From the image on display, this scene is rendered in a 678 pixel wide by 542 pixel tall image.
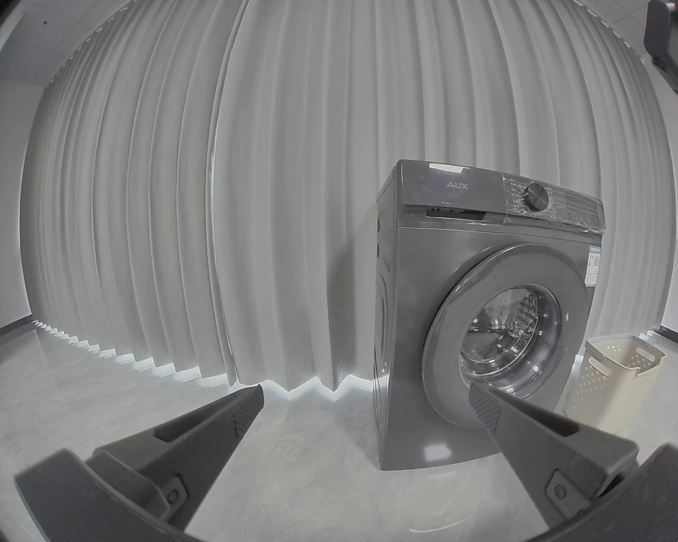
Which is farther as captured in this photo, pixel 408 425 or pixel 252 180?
pixel 252 180

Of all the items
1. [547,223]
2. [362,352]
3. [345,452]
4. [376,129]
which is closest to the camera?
[547,223]

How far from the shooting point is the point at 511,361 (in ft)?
1.590

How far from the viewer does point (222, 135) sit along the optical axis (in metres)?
0.729

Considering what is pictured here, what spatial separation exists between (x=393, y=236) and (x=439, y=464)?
2.332ft

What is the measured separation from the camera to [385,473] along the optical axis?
50.7 cm

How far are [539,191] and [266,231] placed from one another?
0.809 metres

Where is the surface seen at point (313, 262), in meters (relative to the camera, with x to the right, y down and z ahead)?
(-0.096, -0.032, 0.804)

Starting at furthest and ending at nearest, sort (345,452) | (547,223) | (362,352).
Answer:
(362,352), (345,452), (547,223)

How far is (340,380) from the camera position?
932 millimetres

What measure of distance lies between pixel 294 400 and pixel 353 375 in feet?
0.968

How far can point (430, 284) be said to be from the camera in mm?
392

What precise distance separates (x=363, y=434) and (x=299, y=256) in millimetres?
710

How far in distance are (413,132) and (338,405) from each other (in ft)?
3.845

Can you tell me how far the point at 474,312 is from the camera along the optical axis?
391mm

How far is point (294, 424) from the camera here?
0.740 meters

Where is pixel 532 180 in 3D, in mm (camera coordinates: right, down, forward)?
(403, -199, 338)

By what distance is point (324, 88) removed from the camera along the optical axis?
66.8 cm

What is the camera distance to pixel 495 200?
343mm

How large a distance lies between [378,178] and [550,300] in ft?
2.201

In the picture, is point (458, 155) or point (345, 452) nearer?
point (345, 452)

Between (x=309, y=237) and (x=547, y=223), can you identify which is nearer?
(x=547, y=223)

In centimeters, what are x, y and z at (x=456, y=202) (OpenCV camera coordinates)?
(20.9, -12.6, 35.0)
